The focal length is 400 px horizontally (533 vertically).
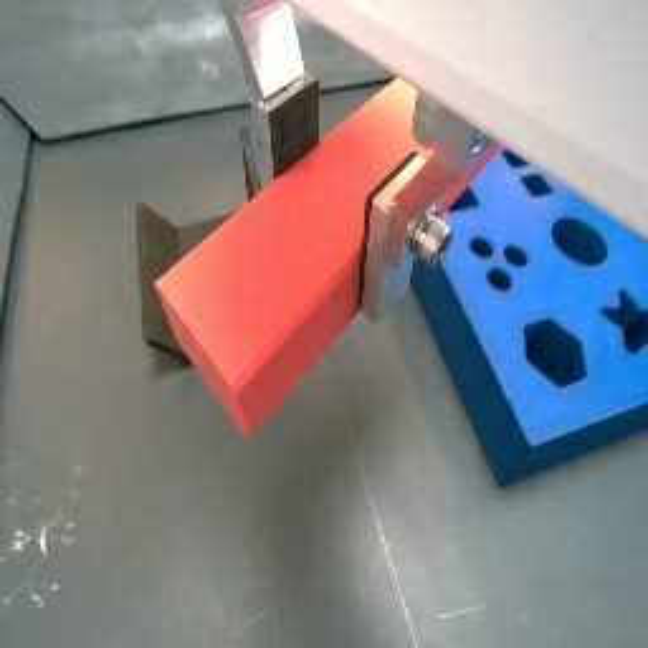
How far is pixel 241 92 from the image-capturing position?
0.48 metres

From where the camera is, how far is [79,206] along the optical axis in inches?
15.73

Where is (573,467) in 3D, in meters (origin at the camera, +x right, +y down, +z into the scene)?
(0.183, 0.077, 0.279)

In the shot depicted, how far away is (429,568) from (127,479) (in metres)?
0.20

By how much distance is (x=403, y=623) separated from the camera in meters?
0.23

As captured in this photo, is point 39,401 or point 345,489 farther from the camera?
point 39,401

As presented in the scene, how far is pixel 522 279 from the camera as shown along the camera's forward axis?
295 millimetres

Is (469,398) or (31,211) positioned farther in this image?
(31,211)

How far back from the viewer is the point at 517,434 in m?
0.24

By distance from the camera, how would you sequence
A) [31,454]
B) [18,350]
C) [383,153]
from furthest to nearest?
[18,350]
[31,454]
[383,153]

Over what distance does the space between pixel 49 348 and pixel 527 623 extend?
1.225 ft

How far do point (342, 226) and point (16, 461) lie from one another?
0.28 m

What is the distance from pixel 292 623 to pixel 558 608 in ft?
0.53

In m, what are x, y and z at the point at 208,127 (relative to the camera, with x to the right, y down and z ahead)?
(-0.129, -0.176, 0.469)

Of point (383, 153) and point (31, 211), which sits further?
point (31, 211)

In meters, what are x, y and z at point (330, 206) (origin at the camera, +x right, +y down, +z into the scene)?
(0.004, -0.029, 0.129)

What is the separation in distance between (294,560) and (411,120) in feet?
0.66

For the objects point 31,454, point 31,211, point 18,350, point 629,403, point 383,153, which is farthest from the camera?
point 31,211

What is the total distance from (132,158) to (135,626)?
14.11 inches

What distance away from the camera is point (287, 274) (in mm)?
117

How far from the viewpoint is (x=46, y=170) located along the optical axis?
42.6 cm

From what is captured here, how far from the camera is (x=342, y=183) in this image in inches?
5.24

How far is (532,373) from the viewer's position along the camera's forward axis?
25.6cm
